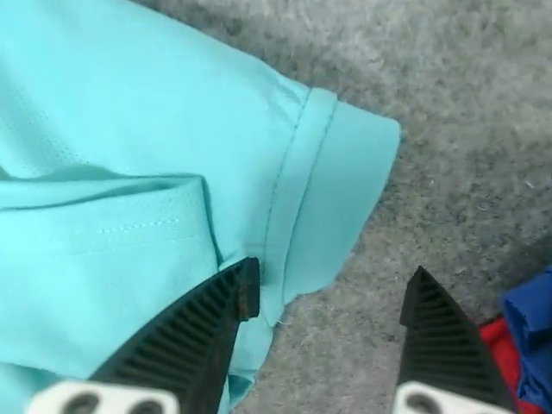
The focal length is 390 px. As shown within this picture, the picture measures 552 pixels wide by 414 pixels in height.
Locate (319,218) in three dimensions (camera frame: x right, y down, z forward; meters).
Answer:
(0.011, 0.004, 0.126)

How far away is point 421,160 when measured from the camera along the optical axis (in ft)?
0.445

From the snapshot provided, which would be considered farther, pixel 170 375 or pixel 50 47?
pixel 50 47

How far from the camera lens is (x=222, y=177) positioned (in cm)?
12.3

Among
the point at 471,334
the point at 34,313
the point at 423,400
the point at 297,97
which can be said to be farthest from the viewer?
the point at 34,313

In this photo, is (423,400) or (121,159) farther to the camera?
(121,159)

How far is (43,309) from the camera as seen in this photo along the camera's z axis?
0.463 feet

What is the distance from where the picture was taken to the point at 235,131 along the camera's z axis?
117mm

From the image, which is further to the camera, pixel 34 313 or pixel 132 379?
pixel 34 313

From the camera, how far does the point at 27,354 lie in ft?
0.487

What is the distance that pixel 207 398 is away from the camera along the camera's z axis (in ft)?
0.288

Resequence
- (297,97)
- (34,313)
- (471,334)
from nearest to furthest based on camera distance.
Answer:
(471,334), (297,97), (34,313)

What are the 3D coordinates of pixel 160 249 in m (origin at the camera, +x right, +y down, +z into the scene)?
(-0.042, 0.014, 0.132)

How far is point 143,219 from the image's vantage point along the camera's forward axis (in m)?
0.127

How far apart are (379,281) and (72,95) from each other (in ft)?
0.404

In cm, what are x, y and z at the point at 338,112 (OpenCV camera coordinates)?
(1.6, -2.9, 11.8)

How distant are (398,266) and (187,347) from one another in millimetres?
90

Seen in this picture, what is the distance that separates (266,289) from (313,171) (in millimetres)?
46

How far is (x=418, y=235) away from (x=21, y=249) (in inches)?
5.50

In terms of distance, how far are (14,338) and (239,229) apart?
0.097m

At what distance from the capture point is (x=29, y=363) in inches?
5.93

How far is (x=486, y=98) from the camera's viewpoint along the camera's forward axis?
5.07 inches

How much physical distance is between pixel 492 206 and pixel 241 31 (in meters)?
0.106
